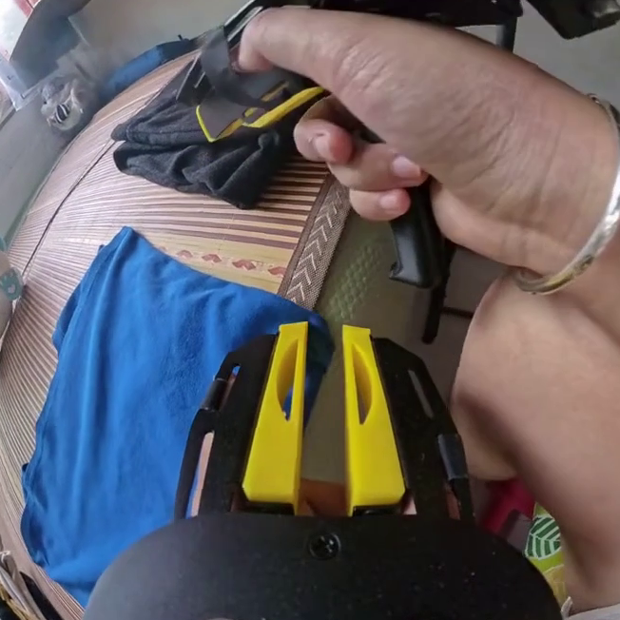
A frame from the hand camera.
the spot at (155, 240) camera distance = 12.3 in
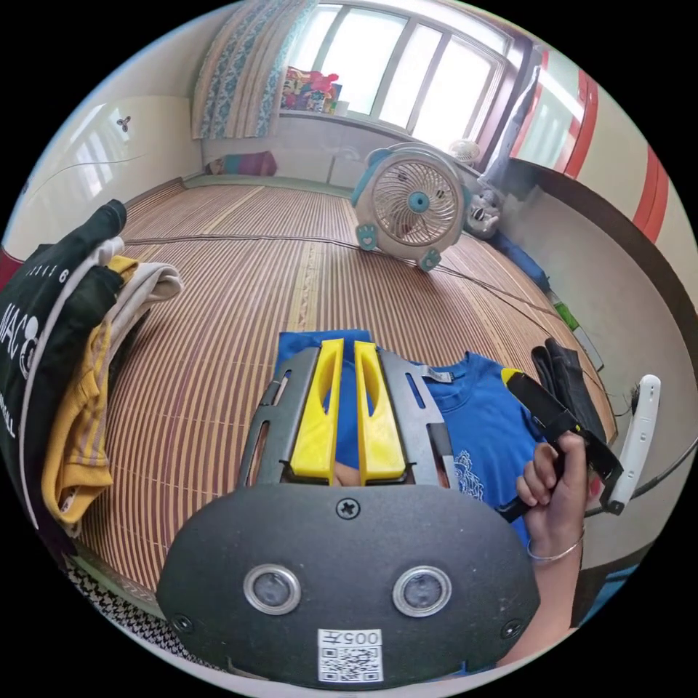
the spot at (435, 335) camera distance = 15.6 in
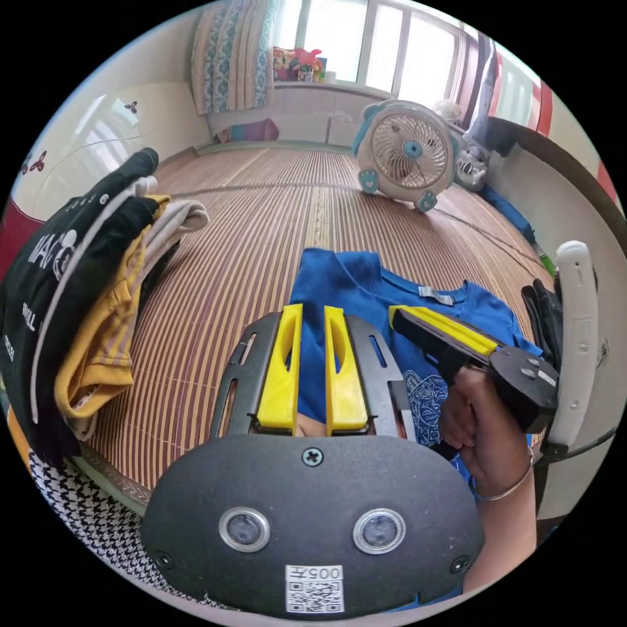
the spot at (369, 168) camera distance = 16.5 in
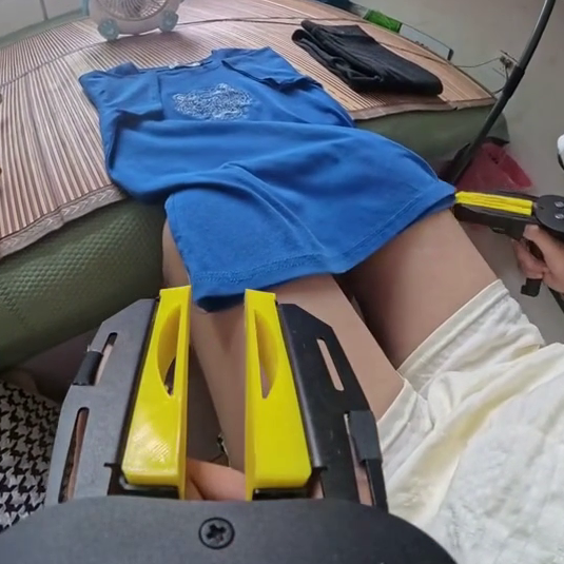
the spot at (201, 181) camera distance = 13.0 in
